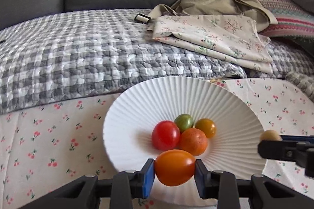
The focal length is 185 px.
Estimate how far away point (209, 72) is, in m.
0.366
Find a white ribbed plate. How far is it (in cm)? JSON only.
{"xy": [236, 132], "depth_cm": 25.8}
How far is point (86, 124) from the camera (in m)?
0.257
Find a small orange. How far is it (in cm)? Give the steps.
Pixel: (193, 141)
Opposite edges: (180, 135), (206, 147)
Apparent size = sqrt((206 - 180)^2 + (147 - 135)^2) = 29 px
Actual size: about 3.7 cm
Distance from the camera = focal length * actual size / apparent size = 185 * 3.7 / 29 = 23.6 cm
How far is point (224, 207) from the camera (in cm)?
6.7
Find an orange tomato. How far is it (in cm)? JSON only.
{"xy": [175, 167], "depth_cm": 13.8}
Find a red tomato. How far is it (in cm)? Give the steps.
Pixel: (165, 134)
Opposite edges: (151, 136), (180, 136)
Apparent size = 180 - 151 = 29 px
Actual size: about 3.6 cm
Distance from the camera = focal length * actual size / apparent size = 185 * 3.6 / 29 = 23.0 cm
